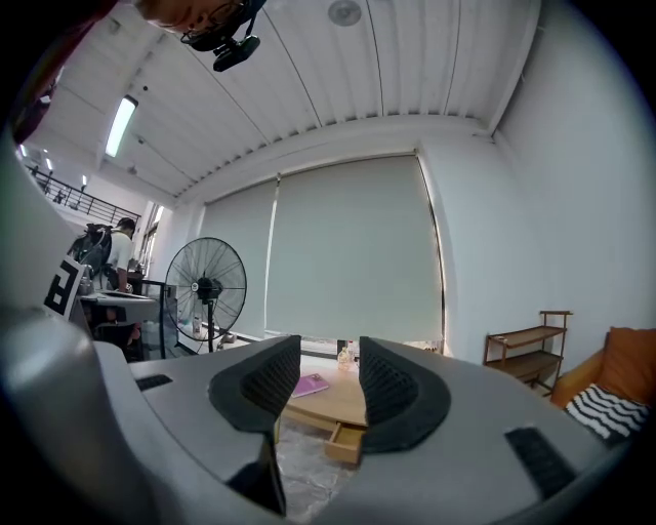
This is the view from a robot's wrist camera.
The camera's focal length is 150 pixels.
1. farther from camera: the point at (x=414, y=254) or the point at (x=200, y=233)?
point at (x=200, y=233)
2. How far does the camera sit from the point at (x=356, y=252) in m? Leave out the unit.
1.43
3. What's the camera's distance to the point at (x=400, y=264) in m? Leave out the unit.
1.32
